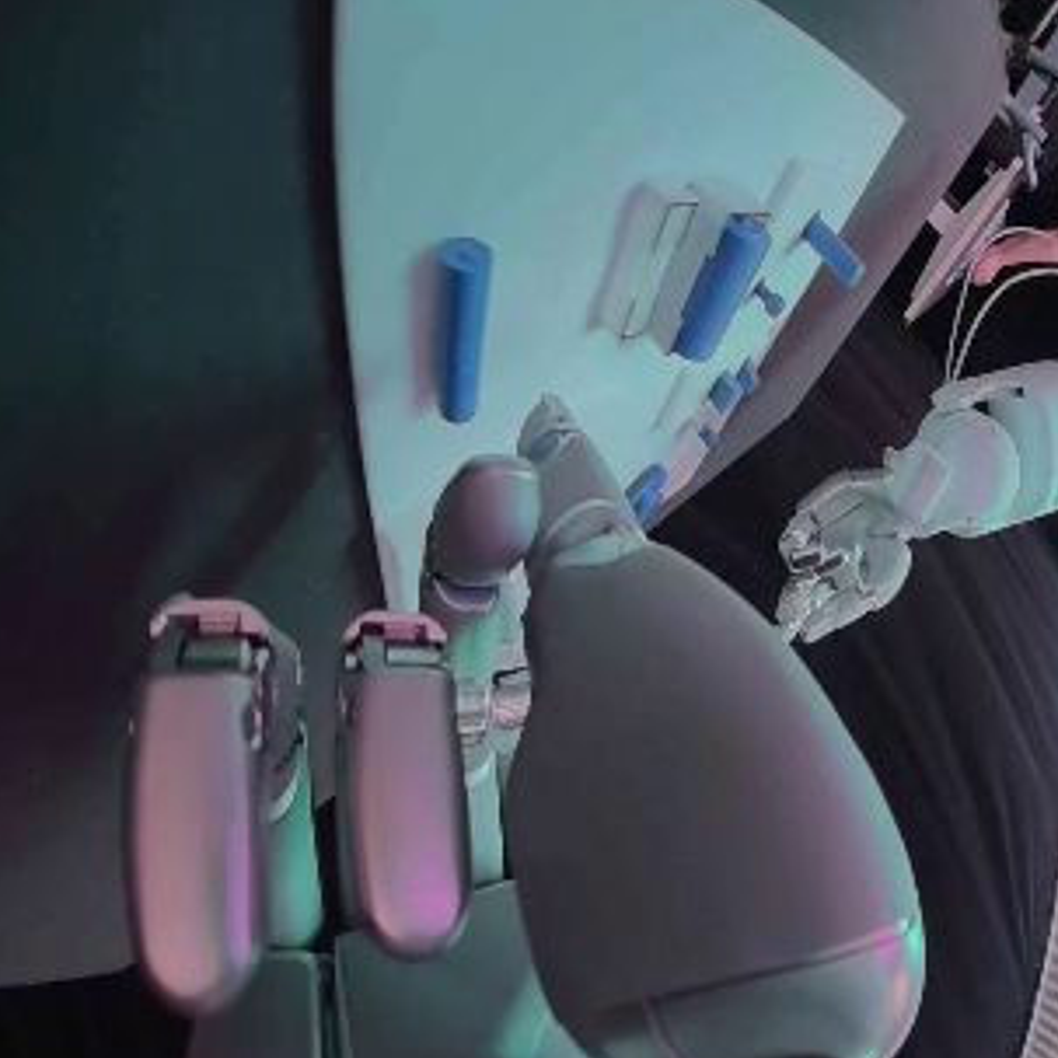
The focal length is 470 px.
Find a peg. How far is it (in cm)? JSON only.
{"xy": [462, 329], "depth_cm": 11.9}
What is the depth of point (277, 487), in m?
0.131
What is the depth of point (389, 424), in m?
0.146
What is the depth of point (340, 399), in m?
0.129
